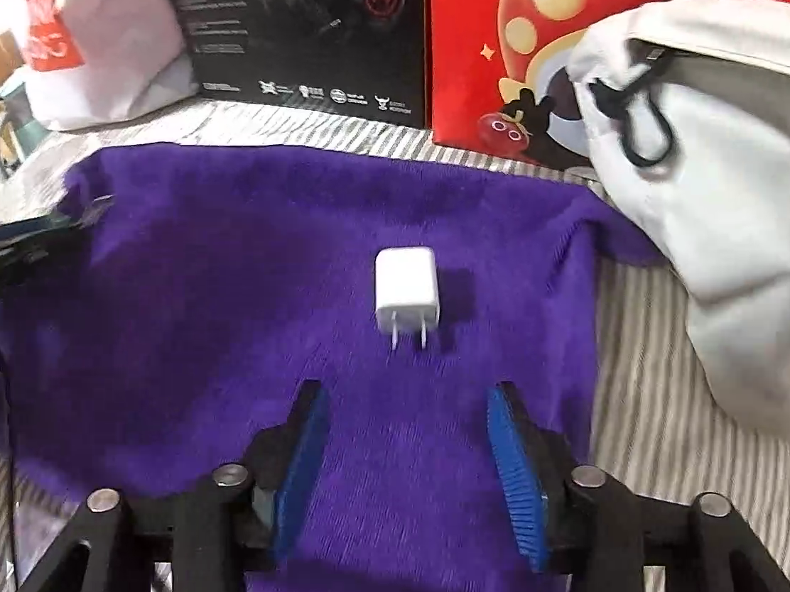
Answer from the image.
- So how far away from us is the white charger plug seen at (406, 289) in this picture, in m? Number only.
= 0.188
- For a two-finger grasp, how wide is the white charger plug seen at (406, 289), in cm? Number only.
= 2.7
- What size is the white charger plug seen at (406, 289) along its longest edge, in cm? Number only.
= 3.9
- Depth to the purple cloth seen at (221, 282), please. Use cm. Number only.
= 22.4
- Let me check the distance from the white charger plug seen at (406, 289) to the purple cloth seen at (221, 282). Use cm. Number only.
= 10.8
